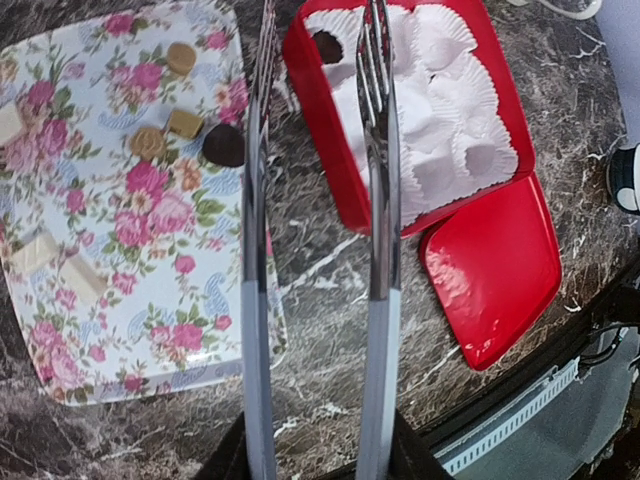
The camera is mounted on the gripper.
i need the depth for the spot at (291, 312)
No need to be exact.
11 in from the camera.
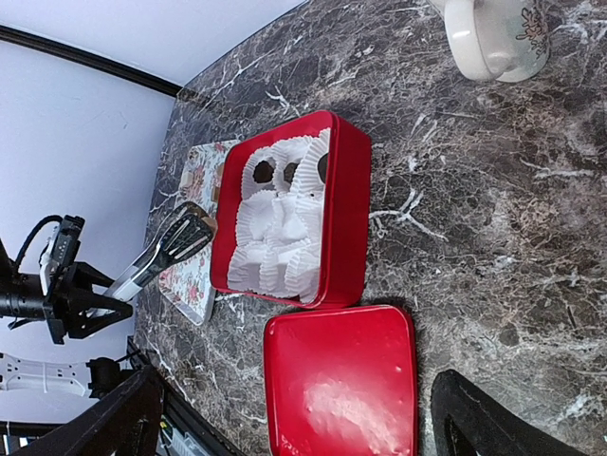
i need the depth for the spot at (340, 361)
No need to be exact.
12 in from the camera.
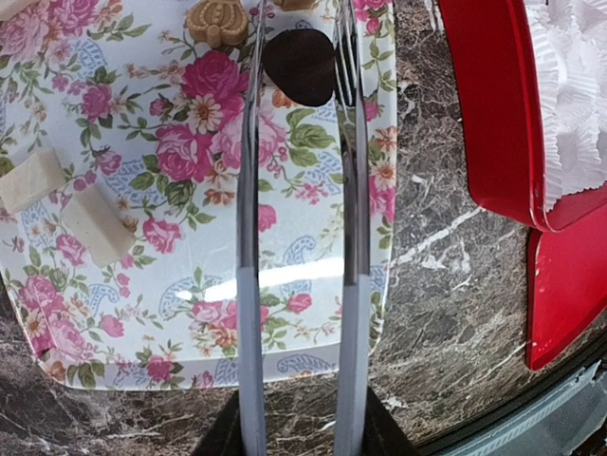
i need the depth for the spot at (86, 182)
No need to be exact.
5 in from the camera.
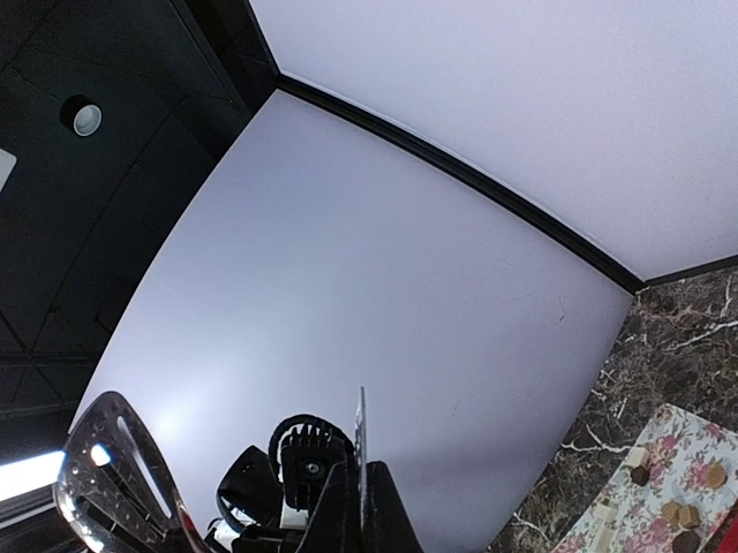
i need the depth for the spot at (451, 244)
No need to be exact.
31 in from the camera.
